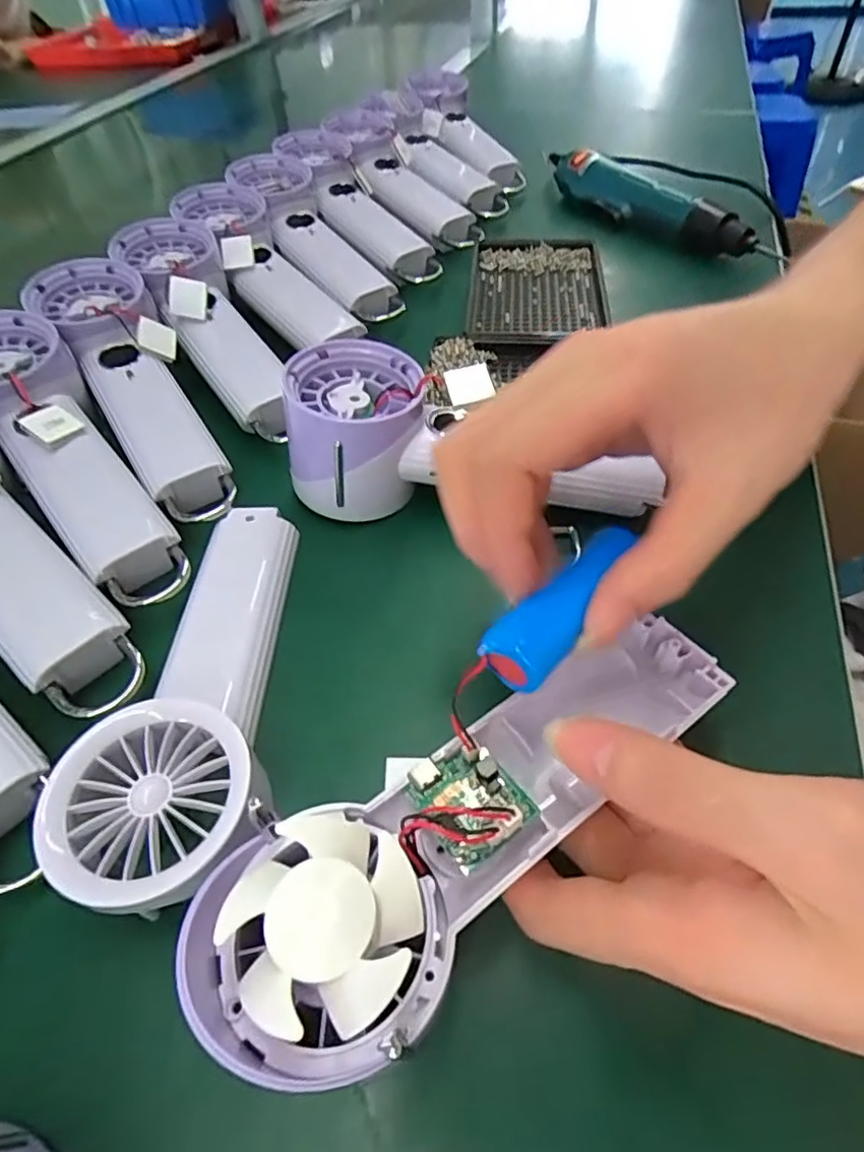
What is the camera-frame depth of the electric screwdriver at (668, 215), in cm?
50.5
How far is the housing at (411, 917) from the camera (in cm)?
17.7
